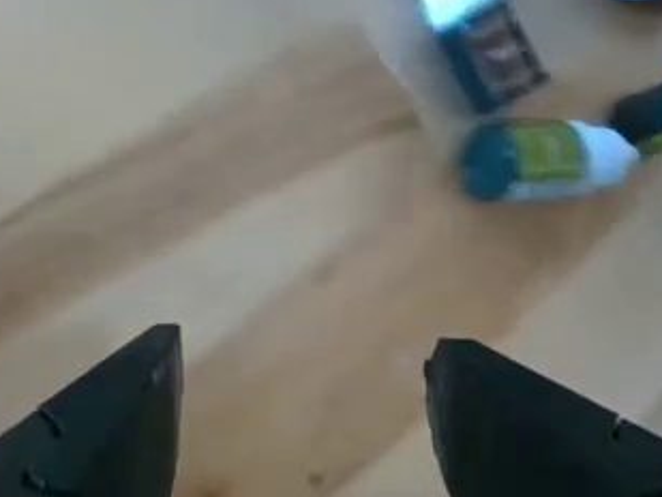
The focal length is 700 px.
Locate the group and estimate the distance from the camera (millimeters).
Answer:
(532, 82), 173 millimeters

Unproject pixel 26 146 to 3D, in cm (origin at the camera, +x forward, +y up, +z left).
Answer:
(13.2, 2.0, 6.1)

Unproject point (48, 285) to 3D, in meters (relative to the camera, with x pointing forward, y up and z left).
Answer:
(0.131, -0.007, 0.056)

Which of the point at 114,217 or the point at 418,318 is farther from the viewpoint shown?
the point at 418,318

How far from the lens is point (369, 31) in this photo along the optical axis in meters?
0.17

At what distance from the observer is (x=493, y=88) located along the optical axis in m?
0.17

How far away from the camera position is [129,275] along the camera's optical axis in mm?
138

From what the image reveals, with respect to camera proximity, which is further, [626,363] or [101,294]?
[626,363]

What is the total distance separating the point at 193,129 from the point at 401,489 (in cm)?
9.3

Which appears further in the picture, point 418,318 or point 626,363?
point 626,363

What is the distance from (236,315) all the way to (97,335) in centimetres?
3.0

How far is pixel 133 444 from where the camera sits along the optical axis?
7.1cm

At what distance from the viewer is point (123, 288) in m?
0.14

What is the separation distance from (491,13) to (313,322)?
0.272 ft

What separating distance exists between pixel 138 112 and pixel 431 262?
78 mm

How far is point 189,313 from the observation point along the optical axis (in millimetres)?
143

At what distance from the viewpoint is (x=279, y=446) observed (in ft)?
0.49

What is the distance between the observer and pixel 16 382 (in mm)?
126
